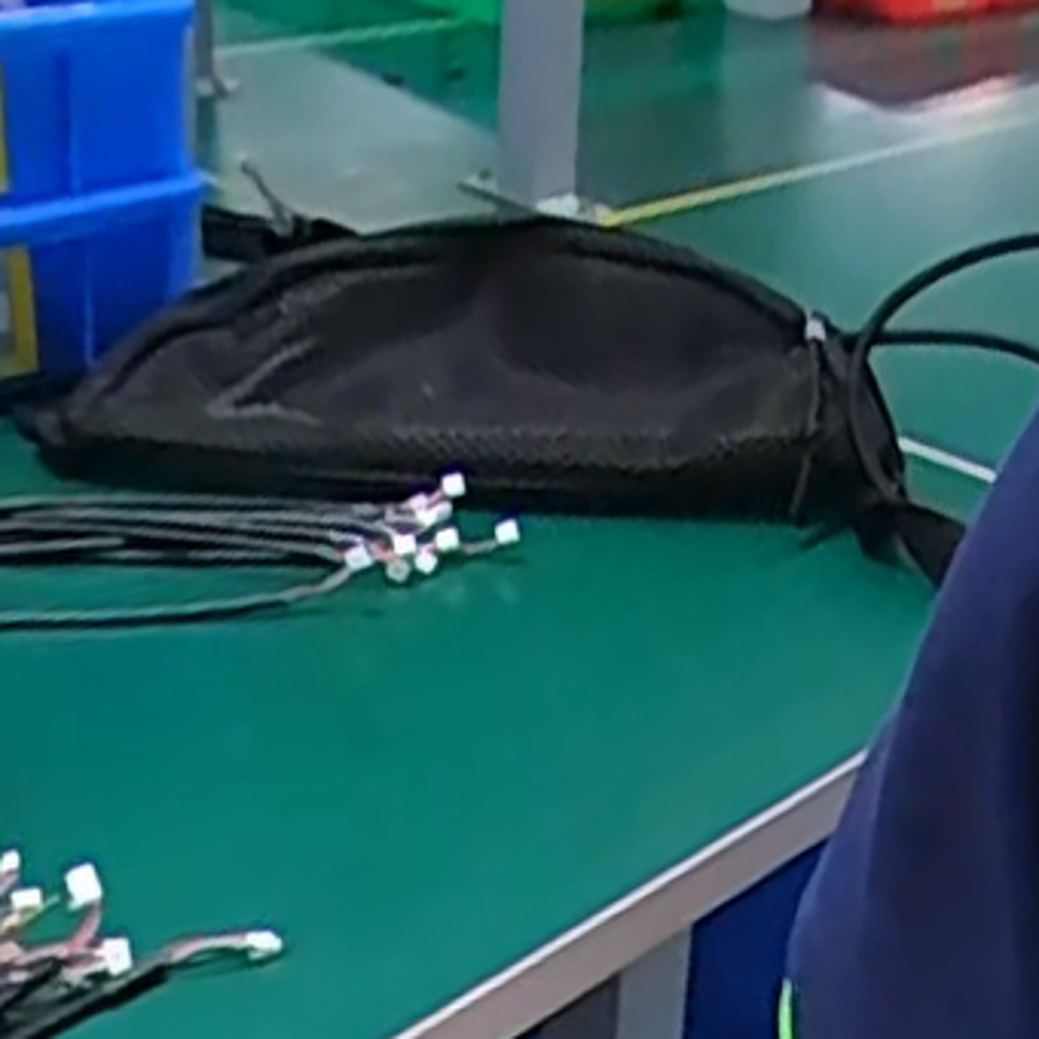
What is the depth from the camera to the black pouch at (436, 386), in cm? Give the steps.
Edges: (20, 421), (964, 534)
Actual span parallel to the image plane: about 32.5 cm
Span in the image = sqrt((964 - 20)^2 + (534 - 421)^2) = 951 px
Focal length: about 1830 px
Depth = focal length * actual span / span in the image = 1830 * 32.5 / 951 = 62.5 cm
